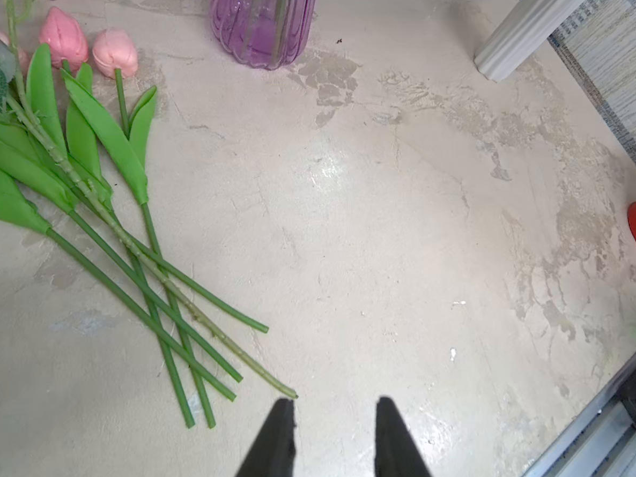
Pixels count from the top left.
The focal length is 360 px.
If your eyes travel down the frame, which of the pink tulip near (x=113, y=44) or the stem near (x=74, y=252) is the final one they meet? the stem
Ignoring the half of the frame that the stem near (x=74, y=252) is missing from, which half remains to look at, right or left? left
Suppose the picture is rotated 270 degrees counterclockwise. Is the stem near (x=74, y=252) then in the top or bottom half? top
